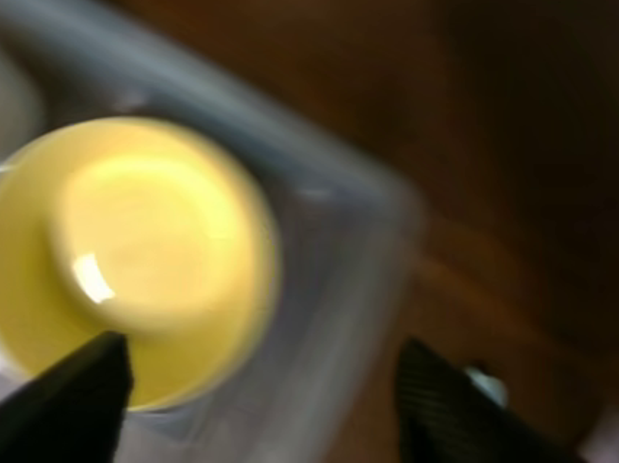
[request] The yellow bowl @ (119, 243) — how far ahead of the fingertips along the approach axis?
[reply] Estimated 126 mm.
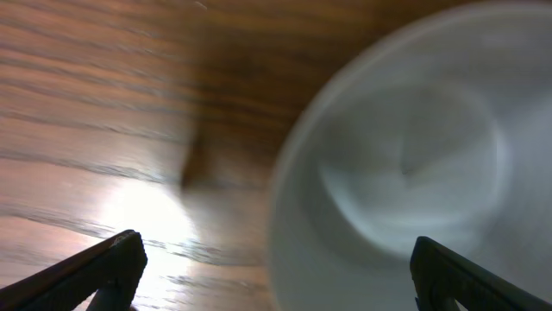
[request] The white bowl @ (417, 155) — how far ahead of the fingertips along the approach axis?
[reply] Estimated 40 mm.
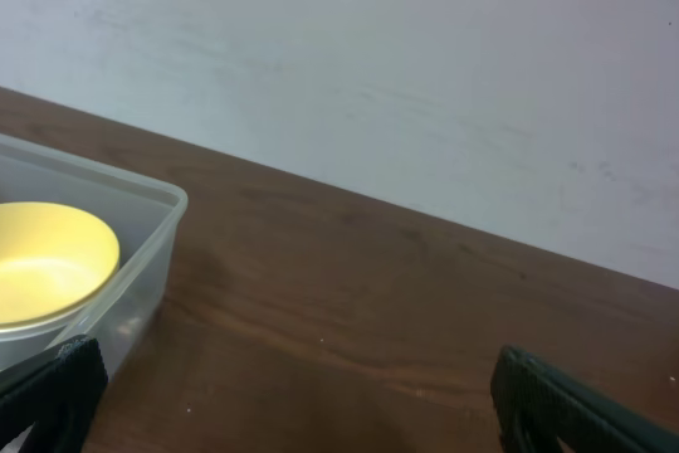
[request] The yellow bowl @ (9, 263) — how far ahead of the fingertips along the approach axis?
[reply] Estimated 170 mm.
